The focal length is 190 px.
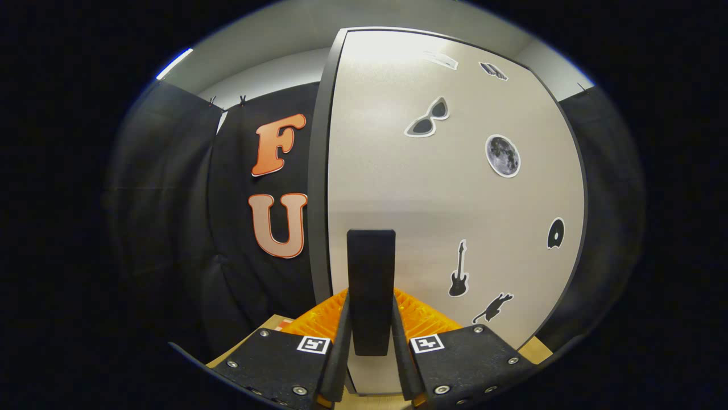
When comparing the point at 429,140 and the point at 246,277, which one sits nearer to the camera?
the point at 429,140

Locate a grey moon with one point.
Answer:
[503,155]

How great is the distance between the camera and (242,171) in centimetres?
56.7

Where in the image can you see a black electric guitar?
(458, 275)

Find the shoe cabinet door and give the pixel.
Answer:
(455, 216)

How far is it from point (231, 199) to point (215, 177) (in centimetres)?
15.3

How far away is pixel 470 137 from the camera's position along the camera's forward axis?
16.1cm

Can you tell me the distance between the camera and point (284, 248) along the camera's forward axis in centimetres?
57.3

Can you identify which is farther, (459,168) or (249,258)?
(249,258)

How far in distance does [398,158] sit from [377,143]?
0.084 ft

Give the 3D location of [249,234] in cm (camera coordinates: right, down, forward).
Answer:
(-43.0, 9.0, 57.2)

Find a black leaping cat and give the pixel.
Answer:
(492,308)

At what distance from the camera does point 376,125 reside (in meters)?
0.17

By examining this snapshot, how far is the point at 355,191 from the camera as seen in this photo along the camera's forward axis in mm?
170

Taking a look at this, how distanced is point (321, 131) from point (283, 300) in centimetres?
67.8

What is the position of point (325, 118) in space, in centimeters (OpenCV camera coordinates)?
(-4.5, -11.2, 16.6)

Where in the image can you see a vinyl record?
(555, 233)

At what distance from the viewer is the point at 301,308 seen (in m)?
0.57

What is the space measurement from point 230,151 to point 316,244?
2.388 feet

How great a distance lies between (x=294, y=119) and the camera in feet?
1.82

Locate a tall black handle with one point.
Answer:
[371,285]

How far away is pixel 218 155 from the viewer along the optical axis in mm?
565
